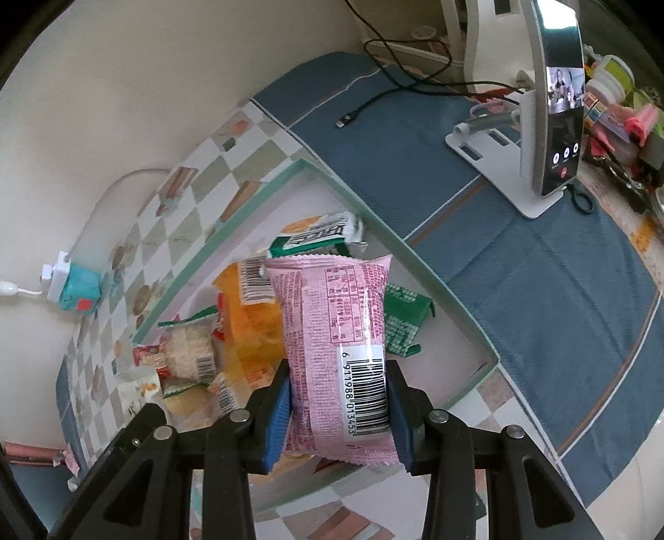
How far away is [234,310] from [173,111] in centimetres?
38.8

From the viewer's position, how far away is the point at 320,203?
237 mm

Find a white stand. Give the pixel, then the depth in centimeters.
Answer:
(528,148), 13.0 centimeters

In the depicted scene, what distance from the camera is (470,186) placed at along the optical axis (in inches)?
7.69

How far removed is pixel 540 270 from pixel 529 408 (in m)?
0.10

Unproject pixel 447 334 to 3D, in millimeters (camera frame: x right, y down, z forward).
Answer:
(78, 42, 162)

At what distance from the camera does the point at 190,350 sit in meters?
0.20

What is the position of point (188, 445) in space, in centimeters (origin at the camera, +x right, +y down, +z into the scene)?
(-4.5, 5.3, 6.0)

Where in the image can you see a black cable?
(405, 88)

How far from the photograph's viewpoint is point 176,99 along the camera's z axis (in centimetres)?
31.1

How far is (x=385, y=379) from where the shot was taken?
0.313 feet

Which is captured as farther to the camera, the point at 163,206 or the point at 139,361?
the point at 163,206

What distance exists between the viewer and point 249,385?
16.9 cm

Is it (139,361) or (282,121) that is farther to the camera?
(282,121)

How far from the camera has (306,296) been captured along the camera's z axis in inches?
4.26

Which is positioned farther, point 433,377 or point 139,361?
point 139,361

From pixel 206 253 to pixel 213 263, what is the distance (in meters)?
0.01

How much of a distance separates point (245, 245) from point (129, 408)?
183 mm

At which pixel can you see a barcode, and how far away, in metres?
(366, 392), 0.092 metres

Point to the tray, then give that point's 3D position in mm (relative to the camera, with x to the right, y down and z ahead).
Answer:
(449, 297), at (72, 16, 150)

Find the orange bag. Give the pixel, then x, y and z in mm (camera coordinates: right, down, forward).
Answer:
(250, 320), at (-53, 32, 162)

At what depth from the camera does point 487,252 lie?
0.17 m
